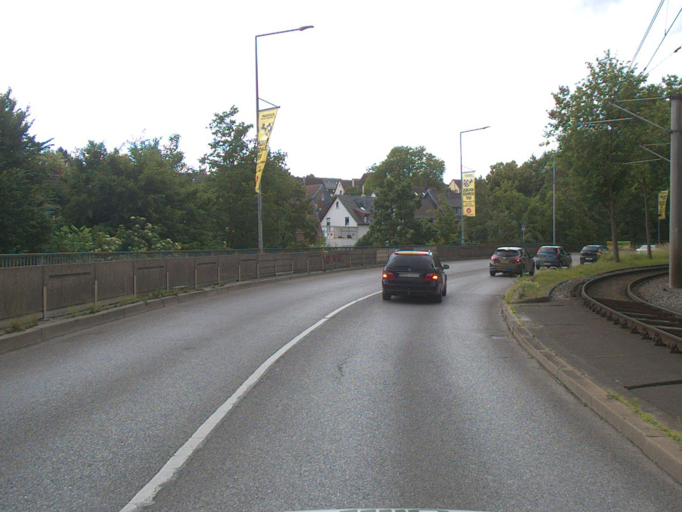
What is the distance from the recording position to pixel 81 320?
1228 cm

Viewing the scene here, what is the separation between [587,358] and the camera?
30.1 feet

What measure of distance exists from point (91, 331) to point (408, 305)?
9.38 meters

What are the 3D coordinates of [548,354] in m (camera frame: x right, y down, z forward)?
(2.94, 1.32, 9.74)

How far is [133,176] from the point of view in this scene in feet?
106

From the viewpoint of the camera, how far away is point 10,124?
26139mm

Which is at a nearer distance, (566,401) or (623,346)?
(566,401)

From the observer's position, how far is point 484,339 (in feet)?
41.0

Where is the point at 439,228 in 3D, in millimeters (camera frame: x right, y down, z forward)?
(10093, -2672, 70480)

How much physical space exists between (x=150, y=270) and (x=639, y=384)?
12.7 metres

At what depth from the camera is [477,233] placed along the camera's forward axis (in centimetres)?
7654

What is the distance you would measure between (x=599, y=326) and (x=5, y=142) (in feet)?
74.1

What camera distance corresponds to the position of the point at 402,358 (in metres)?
9.90

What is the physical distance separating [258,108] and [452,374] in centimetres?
2443

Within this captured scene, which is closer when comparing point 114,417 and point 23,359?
point 114,417

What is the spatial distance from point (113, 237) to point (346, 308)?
17.5m

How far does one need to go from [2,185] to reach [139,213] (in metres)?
7.35

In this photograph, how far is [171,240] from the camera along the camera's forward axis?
30.5m

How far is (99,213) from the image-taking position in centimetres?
3287

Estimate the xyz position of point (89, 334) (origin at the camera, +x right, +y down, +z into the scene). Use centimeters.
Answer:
(-423, 126, 1177)

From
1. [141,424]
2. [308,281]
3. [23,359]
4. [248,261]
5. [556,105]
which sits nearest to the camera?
[141,424]

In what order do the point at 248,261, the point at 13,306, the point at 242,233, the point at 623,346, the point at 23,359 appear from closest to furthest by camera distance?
the point at 23,359 → the point at 623,346 → the point at 13,306 → the point at 248,261 → the point at 242,233
